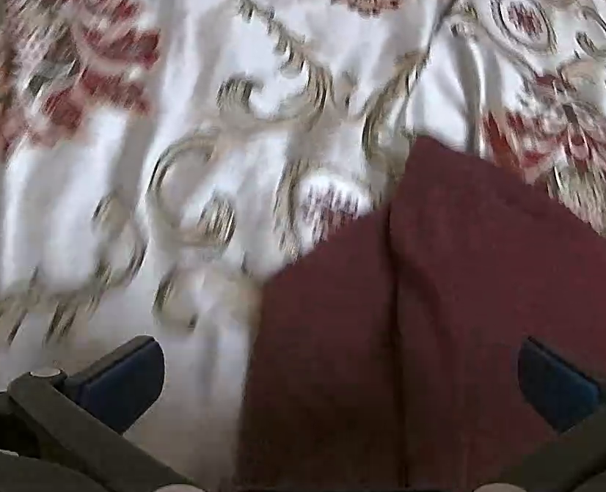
Input: Which one is closer up, point (404, 116) or the maroon garment at (519, 320)? Use a full sentence.
Output: In the depth comparison of point (404, 116) and the maroon garment at (519, 320), the closer one is the maroon garment at (519, 320).
Input: Which has more distance from the camera: the floral bedspread at (56, 144) or point (440, 452)? Use a full sentence.
Output: As for point (440, 452) and the floral bedspread at (56, 144), the farther away is the floral bedspread at (56, 144).
Input: Let me check the distance from point (177, 265) to the maroon garment at (519, 320). Use a full sentence.
Output: Point (177, 265) and the maroon garment at (519, 320) are 16.3 cm apart.
Input: Estimate the distance from the camera to point (246, 261). Use a full sentence.
Output: The camera sees point (246, 261) at a depth of 25.0 cm.
Input: Which one is closer up, point (45, 470) or point (315, 355)? Use a full sentence.
Output: Out of point (45, 470) and point (315, 355), closest to the camera is point (45, 470).
Input: Depth reading at point (187, 298)? Use a full sentence.
Output: The scene depth at point (187, 298) is 23.3 cm.
Input: depth of point (177, 265)
Use a full sentence.
Output: In this image, the depth of point (177, 265) is roughly 24.1 cm.
